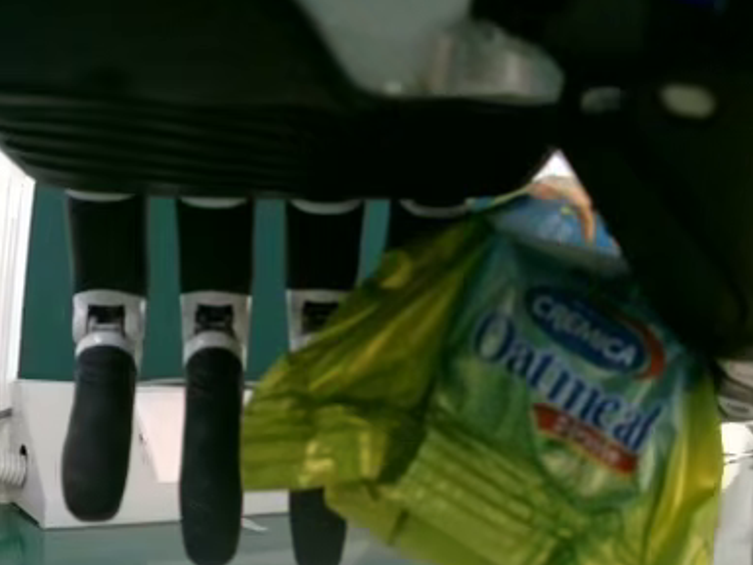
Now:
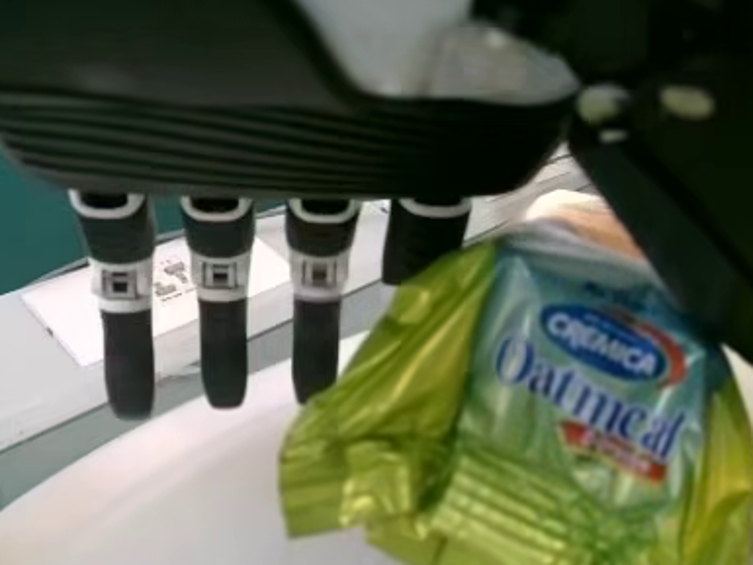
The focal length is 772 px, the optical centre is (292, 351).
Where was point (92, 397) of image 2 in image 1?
[155, 514]
